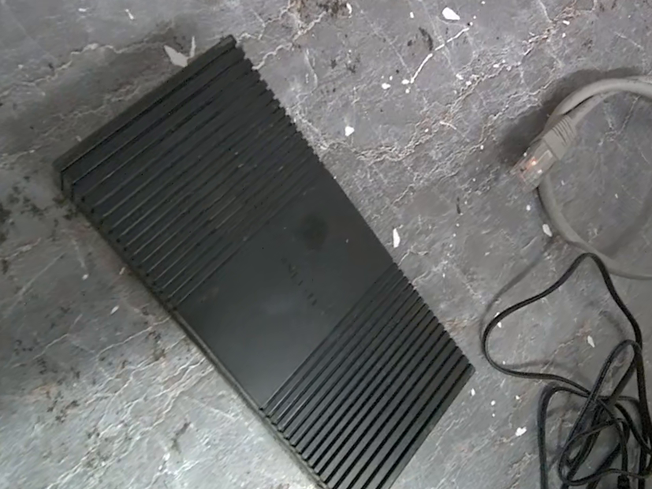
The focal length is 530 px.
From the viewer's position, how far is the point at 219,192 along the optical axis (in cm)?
16.3

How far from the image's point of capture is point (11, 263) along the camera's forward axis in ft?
0.533

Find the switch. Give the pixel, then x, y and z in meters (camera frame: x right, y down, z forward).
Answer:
(262, 280), at (-0.019, 0.010, 0.167)

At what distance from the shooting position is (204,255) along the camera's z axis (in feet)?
0.524

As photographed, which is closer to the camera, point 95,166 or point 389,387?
point 95,166

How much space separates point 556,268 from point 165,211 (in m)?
0.187

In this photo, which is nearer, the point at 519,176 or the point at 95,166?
the point at 95,166

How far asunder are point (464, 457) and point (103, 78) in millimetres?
194

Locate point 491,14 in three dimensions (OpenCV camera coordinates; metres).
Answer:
(0.079, -0.102, 0.250)

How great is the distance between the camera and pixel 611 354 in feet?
0.862

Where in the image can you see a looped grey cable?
(639, 173)

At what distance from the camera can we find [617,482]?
256 millimetres

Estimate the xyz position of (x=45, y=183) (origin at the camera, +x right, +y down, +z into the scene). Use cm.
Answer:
(-8.7, -1.8, 16.8)

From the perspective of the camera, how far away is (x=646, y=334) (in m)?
0.275

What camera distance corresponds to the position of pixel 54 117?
0.170 meters

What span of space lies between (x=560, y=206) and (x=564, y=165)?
0.77 inches

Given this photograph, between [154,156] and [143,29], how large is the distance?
55 millimetres

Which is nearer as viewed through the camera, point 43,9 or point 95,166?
point 95,166

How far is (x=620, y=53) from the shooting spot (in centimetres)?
28.6
